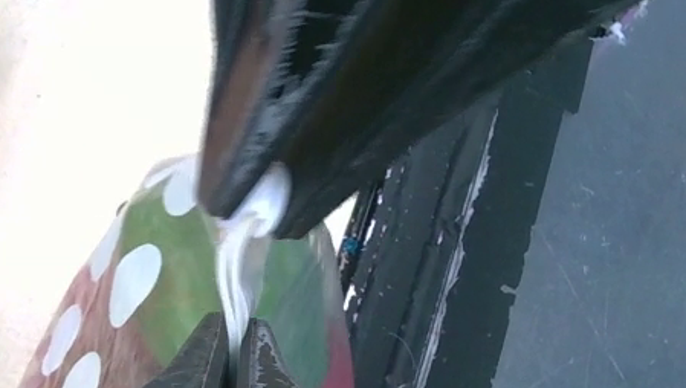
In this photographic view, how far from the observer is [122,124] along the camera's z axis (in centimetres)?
39.0

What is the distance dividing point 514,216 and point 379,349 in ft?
0.445

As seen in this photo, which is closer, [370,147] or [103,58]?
[370,147]

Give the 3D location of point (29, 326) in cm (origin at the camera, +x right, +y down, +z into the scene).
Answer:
(-17.3, 7.3, 34.5)

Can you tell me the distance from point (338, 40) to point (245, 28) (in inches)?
0.82

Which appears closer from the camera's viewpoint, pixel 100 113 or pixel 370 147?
pixel 370 147

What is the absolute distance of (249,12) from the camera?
10.2 cm

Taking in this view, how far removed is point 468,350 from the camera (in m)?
0.432

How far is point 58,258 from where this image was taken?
14.11 inches

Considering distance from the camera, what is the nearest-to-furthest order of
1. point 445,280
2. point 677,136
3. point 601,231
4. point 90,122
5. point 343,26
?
point 343,26
point 90,122
point 445,280
point 601,231
point 677,136

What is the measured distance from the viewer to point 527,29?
3.51 inches

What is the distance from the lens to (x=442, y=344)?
426 mm

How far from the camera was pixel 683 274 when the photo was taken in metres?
0.509

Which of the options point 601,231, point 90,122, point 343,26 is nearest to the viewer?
point 343,26

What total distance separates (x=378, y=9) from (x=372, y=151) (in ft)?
0.090

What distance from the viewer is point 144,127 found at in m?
0.395

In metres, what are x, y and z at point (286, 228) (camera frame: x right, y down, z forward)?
(-0.011, 0.007, 0.124)

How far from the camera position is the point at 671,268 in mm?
507

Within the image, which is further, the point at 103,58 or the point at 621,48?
the point at 621,48

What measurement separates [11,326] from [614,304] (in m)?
0.397

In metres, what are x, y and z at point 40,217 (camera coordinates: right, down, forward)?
(-0.173, 0.013, 0.360)
